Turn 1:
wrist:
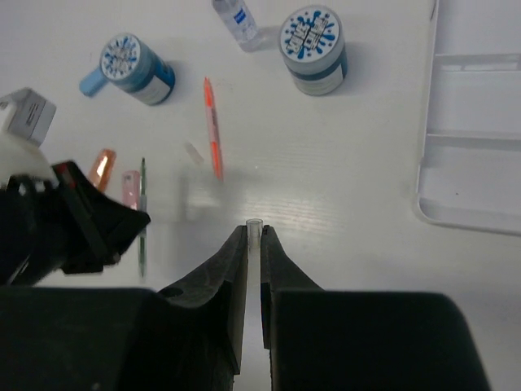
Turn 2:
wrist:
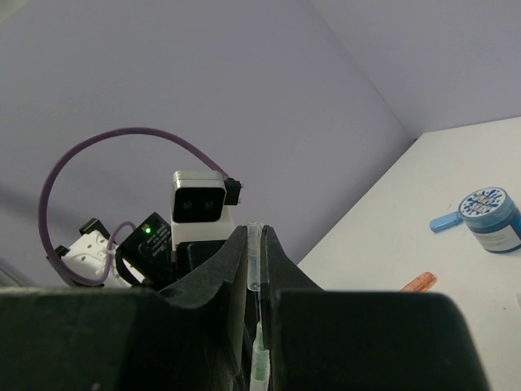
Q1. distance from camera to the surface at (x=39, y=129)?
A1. 68cm

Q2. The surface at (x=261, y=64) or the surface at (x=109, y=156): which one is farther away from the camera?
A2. The surface at (x=261, y=64)

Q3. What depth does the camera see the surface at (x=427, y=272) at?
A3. 49cm

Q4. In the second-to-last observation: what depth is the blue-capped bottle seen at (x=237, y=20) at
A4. 35cm

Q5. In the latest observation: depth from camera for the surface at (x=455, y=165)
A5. 68cm

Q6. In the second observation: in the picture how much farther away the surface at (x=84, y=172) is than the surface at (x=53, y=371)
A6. 67cm

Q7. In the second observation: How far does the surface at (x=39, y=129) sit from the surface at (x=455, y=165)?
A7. 90cm

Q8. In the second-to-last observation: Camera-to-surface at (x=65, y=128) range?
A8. 49cm

